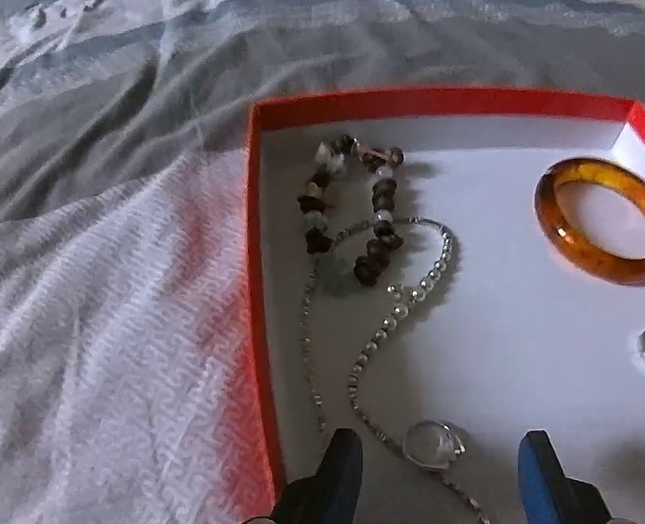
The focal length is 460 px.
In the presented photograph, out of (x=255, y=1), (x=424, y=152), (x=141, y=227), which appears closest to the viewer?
(x=141, y=227)

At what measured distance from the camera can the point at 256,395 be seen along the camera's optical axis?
11.7 centimetres

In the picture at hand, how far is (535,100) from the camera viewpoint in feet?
0.686

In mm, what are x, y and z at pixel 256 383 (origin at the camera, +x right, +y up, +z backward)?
(-18, -31, -119)

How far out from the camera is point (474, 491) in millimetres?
130

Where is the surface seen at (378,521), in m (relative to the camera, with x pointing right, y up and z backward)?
(0.014, -0.079, -0.126)

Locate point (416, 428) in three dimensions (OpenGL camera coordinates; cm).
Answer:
(3.0, -5.5, -14.5)

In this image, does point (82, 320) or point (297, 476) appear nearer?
point (297, 476)

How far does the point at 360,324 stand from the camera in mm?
171

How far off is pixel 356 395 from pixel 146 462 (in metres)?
0.077

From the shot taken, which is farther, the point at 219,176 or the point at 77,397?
the point at 219,176

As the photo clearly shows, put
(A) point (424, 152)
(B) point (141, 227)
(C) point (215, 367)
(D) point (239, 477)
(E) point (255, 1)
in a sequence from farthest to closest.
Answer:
(E) point (255, 1) > (A) point (424, 152) > (B) point (141, 227) > (C) point (215, 367) > (D) point (239, 477)

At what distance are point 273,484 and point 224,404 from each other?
0.050m

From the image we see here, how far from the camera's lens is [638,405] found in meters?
0.140

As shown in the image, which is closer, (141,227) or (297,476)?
(297,476)

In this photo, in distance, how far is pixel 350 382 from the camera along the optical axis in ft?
0.511

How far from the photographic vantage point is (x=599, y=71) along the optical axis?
31.1 centimetres

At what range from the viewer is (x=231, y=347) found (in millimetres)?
163

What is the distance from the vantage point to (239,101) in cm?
26.6

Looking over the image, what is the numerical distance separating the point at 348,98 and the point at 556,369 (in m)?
0.148

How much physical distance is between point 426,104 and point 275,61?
0.458ft

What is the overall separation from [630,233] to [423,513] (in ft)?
0.555

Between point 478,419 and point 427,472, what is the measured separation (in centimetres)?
2.7
